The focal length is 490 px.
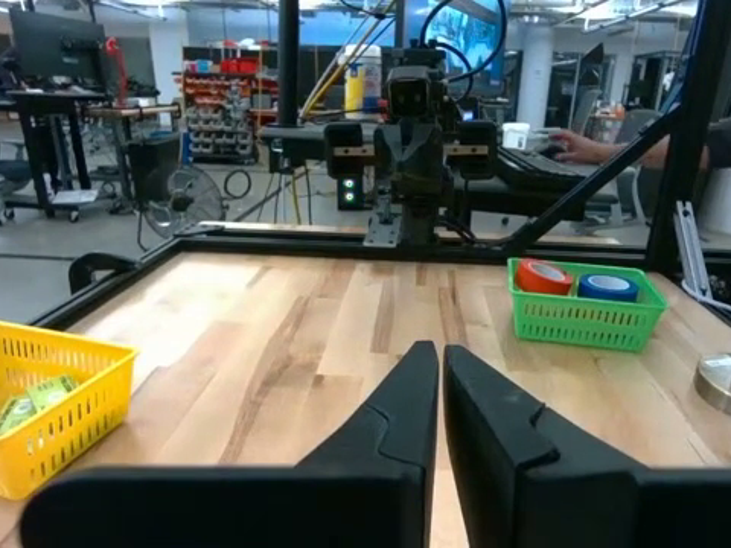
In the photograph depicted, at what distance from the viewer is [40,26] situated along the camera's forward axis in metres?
3.36

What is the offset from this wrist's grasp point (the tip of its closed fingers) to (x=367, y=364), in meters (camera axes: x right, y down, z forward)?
(-0.014, 0.071, 0.388)

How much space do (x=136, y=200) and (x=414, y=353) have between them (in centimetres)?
395.0

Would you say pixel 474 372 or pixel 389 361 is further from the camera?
pixel 389 361

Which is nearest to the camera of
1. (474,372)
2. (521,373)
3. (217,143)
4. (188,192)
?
(474,372)

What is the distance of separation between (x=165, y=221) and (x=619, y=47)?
12.341 ft

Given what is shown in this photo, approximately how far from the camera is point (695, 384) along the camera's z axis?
0.46 m

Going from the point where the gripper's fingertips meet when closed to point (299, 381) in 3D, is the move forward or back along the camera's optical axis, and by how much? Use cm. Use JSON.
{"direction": "forward", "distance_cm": 36.0}

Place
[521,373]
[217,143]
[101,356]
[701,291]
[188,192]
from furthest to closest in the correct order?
[217,143]
[188,192]
[701,291]
[521,373]
[101,356]

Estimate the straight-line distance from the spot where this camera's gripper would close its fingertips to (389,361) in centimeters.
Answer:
40.1

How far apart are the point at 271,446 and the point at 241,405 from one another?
0.06 m

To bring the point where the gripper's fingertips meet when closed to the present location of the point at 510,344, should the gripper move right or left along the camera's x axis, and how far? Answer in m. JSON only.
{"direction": "right", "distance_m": 0.145}

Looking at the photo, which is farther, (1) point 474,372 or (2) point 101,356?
(2) point 101,356

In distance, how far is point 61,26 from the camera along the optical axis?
11.396ft

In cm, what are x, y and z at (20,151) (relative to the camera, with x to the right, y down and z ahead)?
(-253.4, -90.1, 375.8)

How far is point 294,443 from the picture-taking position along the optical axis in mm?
386

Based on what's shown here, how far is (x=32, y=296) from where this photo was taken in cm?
246.6

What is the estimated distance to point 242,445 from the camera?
0.39 metres

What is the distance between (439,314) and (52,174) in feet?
12.78

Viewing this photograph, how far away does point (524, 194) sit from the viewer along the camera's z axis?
1085mm

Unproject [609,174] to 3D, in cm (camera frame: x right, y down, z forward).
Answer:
(37.9, -15.5, 74.2)

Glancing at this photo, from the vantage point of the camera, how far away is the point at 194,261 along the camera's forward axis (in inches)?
31.62

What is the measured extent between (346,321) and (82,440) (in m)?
0.30

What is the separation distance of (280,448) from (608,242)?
0.72 meters

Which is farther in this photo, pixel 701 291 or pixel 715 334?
pixel 701 291

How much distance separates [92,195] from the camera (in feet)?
12.12

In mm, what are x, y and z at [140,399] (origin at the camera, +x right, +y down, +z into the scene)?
(-196, 110, 439)
